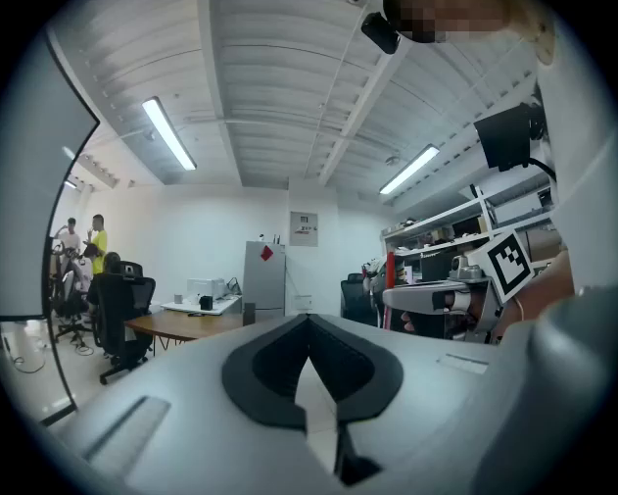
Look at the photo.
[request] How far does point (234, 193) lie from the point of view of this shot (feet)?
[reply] Depth: 8.1ft.
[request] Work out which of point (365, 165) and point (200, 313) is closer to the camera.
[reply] Point (200, 313) is closer to the camera.
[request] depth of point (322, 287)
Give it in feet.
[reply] It's about 7.6ft away.
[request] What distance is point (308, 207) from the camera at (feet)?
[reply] Somewhere near 8.3ft.
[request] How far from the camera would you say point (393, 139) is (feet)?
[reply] Close to 5.5ft.
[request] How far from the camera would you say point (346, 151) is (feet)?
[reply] About 6.6ft from the camera.
